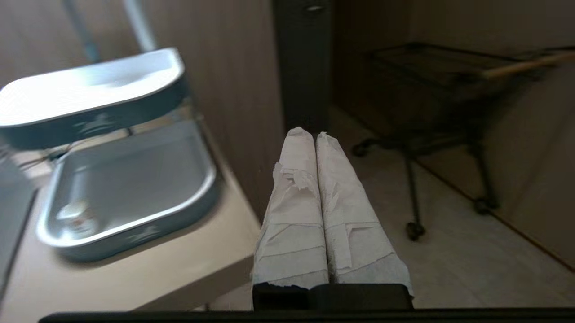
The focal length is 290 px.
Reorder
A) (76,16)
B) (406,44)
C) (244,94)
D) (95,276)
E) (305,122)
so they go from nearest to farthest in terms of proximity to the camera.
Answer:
(95,276)
(76,16)
(244,94)
(406,44)
(305,122)

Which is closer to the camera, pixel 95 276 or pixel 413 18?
pixel 95 276

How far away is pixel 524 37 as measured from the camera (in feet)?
4.025

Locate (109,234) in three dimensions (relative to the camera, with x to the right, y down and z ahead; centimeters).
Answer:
(-32.7, 13.4, 53.0)

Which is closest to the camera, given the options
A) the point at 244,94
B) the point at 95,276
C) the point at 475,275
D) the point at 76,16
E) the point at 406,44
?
the point at 95,276

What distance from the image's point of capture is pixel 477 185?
5.452 ft

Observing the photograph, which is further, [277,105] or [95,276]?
[277,105]

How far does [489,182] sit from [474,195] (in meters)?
0.163

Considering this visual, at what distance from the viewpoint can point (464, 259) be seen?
4.817 ft

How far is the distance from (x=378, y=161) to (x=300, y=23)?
1.045 meters

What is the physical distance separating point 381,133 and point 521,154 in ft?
3.105

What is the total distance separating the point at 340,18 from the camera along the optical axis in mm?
2208

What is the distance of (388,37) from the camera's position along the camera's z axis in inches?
73.90

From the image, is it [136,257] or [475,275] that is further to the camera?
[475,275]

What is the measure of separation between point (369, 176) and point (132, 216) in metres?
1.574

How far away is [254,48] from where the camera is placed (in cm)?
104.7

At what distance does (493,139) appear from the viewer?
1.495 m

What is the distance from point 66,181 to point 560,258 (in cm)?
201.8

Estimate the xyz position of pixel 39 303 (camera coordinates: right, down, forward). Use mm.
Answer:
(-426, 243, 497)

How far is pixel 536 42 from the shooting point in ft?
3.932

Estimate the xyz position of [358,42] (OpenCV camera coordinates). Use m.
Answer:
(0.507, -0.863, 2.133)

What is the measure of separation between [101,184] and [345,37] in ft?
6.689

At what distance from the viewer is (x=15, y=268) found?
55.4 cm
